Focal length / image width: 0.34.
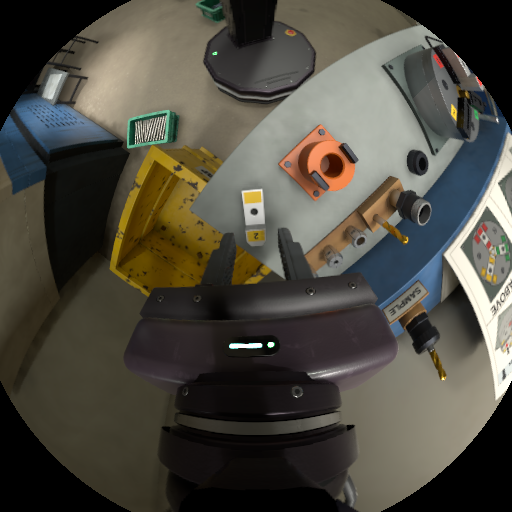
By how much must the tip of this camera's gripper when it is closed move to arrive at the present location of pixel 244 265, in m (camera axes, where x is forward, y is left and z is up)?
(0.645, 0.055, -0.061)

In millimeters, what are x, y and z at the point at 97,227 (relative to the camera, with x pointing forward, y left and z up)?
(952, 1278, 230)

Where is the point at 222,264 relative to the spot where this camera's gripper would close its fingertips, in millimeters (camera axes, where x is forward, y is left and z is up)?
(-47, 24, -22)

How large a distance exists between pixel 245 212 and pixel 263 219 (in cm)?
2.3

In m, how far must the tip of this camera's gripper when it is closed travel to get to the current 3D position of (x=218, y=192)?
0.09

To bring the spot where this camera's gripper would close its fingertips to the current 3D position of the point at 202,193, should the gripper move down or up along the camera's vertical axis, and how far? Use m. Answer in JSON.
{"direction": "up", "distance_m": 0.066}

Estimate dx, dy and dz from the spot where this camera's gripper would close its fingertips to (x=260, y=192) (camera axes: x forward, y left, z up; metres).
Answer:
(0.022, -0.005, 0.056)

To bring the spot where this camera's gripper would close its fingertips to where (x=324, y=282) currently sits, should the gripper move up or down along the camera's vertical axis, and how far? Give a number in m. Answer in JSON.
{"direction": "down", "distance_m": 0.028}

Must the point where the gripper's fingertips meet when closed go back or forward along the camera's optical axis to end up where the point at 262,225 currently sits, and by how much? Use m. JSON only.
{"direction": "forward", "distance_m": 0.041}

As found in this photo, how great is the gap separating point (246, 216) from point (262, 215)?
19mm

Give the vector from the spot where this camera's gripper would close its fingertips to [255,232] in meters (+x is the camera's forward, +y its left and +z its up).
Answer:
(0.034, 0.001, 0.011)

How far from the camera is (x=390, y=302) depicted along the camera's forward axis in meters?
0.19

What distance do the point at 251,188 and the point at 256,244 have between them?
0.07 metres

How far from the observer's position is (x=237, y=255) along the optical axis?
985mm

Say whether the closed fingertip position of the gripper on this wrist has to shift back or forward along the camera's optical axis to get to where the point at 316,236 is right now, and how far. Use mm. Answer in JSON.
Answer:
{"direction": "forward", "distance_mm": 79}

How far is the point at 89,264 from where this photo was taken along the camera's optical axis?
109.4 centimetres

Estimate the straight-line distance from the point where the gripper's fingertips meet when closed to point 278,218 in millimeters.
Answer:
79

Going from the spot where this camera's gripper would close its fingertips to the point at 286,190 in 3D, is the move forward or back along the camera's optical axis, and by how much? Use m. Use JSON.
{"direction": "forward", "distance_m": 0.042}

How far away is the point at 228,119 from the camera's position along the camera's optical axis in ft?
2.47

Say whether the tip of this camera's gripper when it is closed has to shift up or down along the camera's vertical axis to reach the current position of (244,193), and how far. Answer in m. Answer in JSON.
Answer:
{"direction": "up", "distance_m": 0.055}
